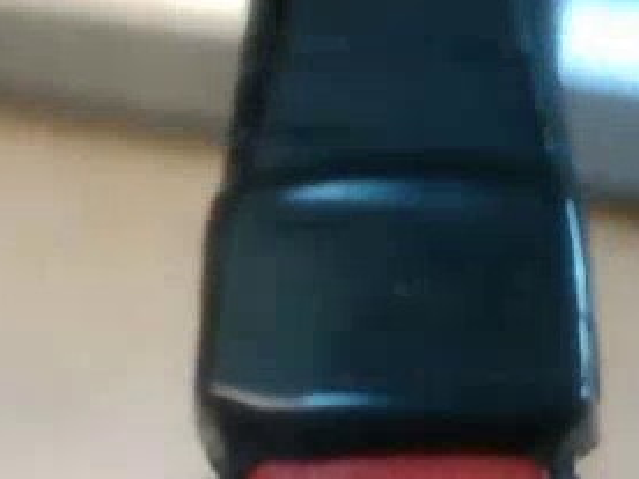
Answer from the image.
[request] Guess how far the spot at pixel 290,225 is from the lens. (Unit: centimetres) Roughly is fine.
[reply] 10
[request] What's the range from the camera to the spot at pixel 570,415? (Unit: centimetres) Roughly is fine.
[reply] 10
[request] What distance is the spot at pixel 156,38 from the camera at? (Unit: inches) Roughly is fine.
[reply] 9
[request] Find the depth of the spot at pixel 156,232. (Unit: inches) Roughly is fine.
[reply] 11
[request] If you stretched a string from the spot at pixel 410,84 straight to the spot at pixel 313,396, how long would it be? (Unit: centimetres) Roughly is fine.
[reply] 3
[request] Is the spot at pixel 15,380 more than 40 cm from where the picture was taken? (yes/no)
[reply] No.
